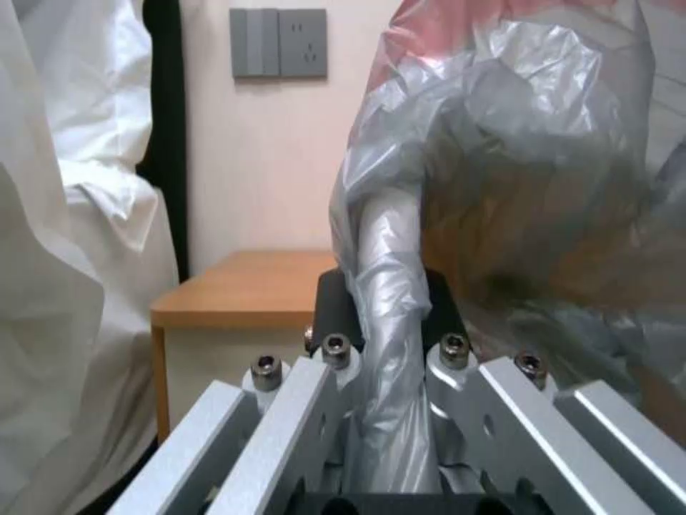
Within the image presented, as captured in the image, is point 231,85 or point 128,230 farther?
point 231,85

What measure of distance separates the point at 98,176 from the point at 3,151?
0.298 m

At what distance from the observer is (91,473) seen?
32.4 cm

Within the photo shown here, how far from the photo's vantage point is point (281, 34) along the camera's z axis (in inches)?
23.98

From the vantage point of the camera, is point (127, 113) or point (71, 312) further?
point (127, 113)

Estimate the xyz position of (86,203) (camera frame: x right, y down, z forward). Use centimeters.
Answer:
(-27.0, -4.1, 36.2)

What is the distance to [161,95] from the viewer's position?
550 mm

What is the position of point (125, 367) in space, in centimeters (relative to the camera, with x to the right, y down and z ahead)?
(-24.1, 9.2, 38.1)

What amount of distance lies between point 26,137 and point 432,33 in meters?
0.177

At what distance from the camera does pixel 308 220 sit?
649 mm

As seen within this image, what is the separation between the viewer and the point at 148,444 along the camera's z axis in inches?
16.17

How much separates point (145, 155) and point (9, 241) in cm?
44.5

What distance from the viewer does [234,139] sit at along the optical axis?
0.629 meters

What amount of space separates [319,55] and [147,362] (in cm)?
45.8

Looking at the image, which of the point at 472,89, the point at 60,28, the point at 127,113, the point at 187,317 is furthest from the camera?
the point at 127,113

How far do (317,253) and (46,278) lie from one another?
1.493ft

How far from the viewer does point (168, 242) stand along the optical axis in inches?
22.07

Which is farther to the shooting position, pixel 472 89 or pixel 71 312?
pixel 71 312

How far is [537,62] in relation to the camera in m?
0.097

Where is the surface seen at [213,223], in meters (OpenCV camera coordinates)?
(-0.241, -0.045, 0.645)

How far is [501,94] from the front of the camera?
0.097m

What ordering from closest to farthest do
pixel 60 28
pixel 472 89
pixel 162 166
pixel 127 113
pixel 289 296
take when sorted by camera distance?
1. pixel 472 89
2. pixel 289 296
3. pixel 60 28
4. pixel 127 113
5. pixel 162 166

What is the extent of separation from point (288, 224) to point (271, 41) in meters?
0.243
